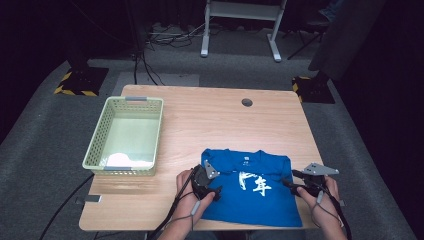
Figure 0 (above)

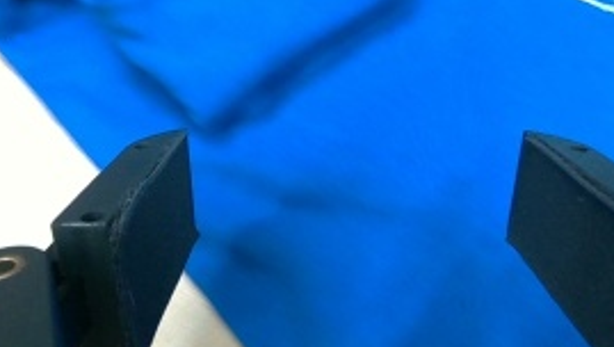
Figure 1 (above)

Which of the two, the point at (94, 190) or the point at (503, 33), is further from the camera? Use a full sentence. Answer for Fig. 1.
Comparing the point at (503, 33) and the point at (94, 190), the more distant object is the point at (503, 33).
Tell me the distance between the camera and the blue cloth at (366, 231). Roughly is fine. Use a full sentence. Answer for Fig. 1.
The camera sees the blue cloth at (366, 231) at a depth of 0.12 m.
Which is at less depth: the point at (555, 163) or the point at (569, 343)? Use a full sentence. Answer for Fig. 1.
Out of the point at (555, 163) and the point at (569, 343), closest to the camera is the point at (555, 163).
